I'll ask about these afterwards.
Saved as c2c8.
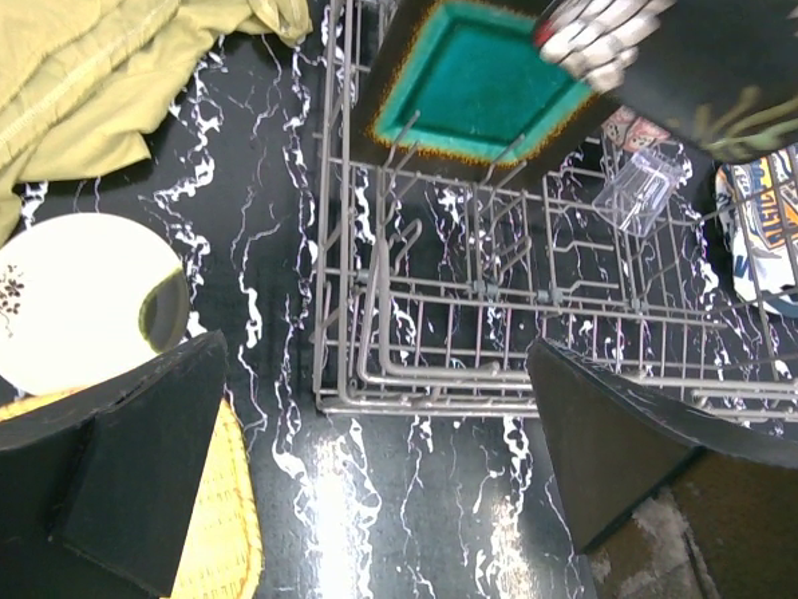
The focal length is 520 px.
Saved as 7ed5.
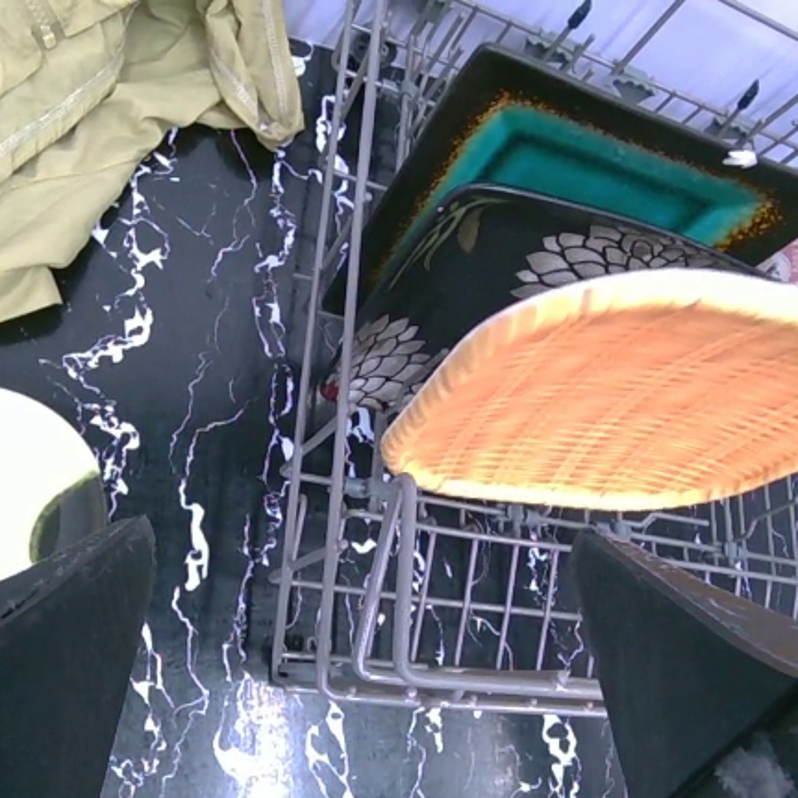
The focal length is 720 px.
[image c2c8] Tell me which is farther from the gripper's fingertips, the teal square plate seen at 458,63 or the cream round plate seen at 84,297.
cream round plate
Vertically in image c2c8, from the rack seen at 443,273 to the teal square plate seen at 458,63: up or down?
up
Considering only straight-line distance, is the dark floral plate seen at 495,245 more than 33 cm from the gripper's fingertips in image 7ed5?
no
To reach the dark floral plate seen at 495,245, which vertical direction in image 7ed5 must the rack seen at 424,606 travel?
up
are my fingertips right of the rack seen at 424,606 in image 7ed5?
no
